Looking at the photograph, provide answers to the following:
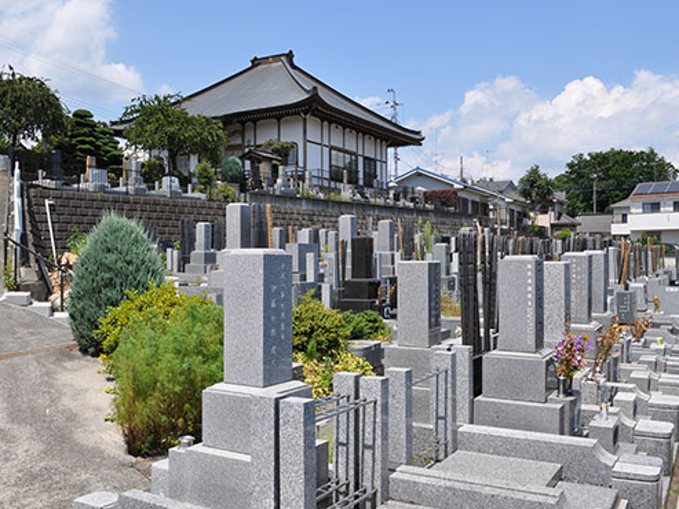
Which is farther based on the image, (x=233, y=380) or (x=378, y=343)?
(x=378, y=343)

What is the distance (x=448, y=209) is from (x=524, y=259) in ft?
119

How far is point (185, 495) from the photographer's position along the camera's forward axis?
4818 millimetres

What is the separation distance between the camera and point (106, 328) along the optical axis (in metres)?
8.66

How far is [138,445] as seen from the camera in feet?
21.4

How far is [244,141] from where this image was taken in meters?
37.2

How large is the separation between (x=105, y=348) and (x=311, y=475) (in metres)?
5.50

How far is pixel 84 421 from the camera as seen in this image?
7.09 metres

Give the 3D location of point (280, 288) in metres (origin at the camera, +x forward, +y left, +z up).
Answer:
(4.66, 0.46, -0.26)

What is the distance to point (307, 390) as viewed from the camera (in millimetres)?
4646

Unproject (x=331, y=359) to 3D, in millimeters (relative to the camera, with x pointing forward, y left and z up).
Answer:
(9219, 126, -1609)

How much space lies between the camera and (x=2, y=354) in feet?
30.1

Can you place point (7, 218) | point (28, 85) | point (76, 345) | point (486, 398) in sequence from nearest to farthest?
1. point (486, 398)
2. point (76, 345)
3. point (7, 218)
4. point (28, 85)

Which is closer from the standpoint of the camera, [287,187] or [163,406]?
[163,406]

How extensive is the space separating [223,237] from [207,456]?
13.6 metres

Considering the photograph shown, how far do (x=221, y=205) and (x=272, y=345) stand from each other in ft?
70.6

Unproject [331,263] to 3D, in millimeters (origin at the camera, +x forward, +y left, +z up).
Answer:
(15283, 209, -226)

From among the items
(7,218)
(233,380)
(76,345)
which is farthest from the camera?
(7,218)

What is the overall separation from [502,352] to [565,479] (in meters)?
1.55

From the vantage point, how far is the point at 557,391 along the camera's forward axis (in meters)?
7.00

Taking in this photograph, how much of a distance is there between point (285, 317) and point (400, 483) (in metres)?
1.75

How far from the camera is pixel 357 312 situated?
1293cm

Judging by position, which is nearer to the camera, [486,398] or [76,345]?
[486,398]
